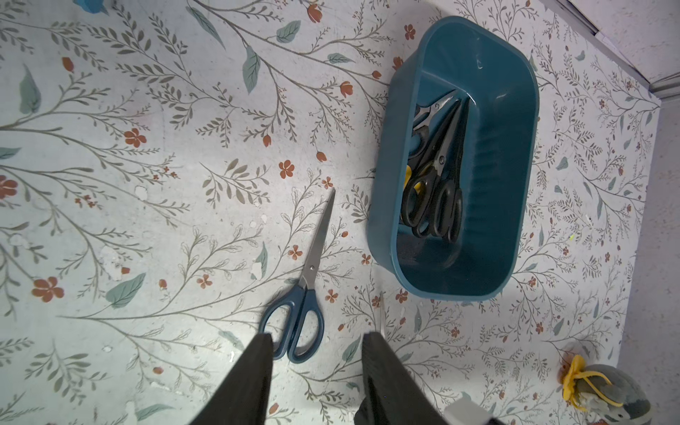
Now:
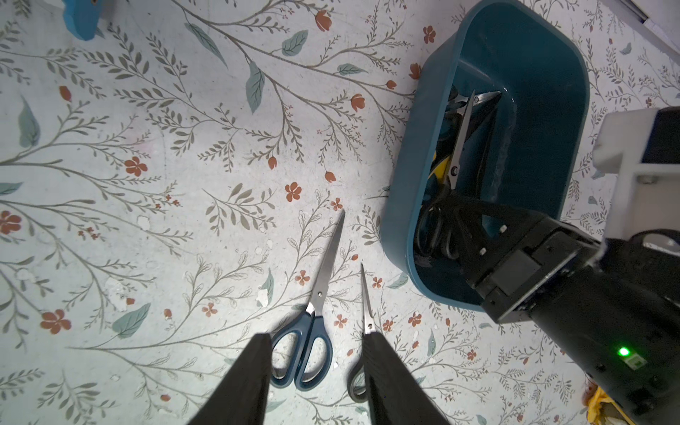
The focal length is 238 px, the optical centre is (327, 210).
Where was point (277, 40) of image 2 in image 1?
[272, 27]
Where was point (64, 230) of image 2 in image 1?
[61, 197]
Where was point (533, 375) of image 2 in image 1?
[512, 353]
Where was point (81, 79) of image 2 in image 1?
[84, 52]
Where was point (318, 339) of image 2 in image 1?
[310, 312]
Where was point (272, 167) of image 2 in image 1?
[267, 145]
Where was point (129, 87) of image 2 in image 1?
[131, 62]
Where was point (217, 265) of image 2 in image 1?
[213, 237]
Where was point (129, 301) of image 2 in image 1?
[124, 270]
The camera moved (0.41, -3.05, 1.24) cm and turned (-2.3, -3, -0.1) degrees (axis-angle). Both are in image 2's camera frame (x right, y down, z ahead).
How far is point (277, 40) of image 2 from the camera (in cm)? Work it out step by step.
Match in image 1: (272, 27)
Lens distortion: small, but non-square pixels can throw off triangulation
Estimated depth ~ 19.9 cm
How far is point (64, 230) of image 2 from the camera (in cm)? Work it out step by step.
Match in image 1: (61, 197)
Lens distortion: small
Corrected for the turn = (61, 197) rotated by (2.3, 3, 0.1) degrees = (87, 188)
Parallax in y = 188 - 230 = -42 px
Pixels from centre = 188 - 210 = -22 px
Depth = (focal length * move down - pixels from centre * move ahead) / parallax = (238 * (-3.05) - (-22) * 1.24) / (-42) = (-725.9 - (-27.28)) / (-42) = -698.62 / (-42) = 16.6 cm
